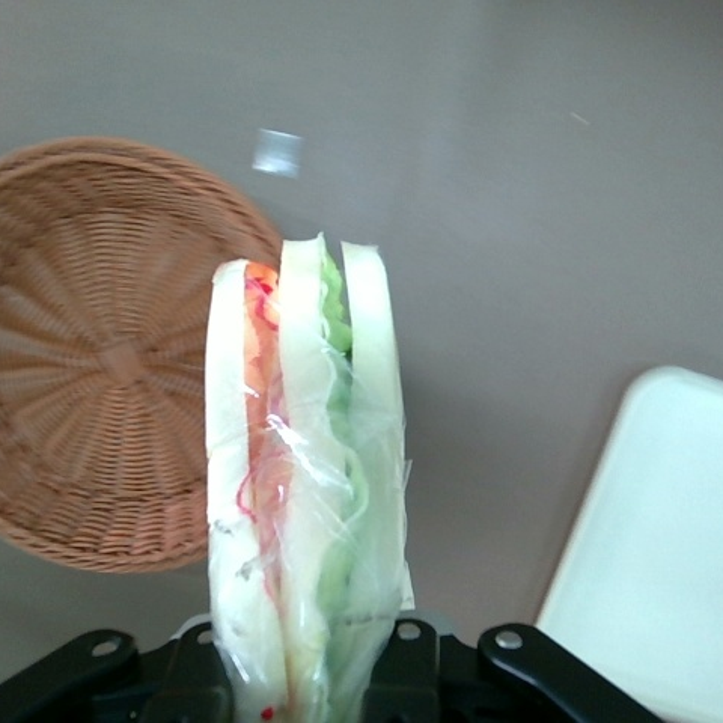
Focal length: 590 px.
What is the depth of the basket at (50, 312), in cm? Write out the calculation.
True span ~ 28.7 cm
Edges: (19, 545), (118, 140)
Apparent span = sqrt((118 - 19)**2 + (545 - 140)**2) = 417 px
Distance from the camera = focal length * true span / apparent span = 590 * 28.7 / 417 = 40.6 cm
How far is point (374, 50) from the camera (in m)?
0.408
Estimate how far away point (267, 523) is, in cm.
12.1
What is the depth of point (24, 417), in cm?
44.2
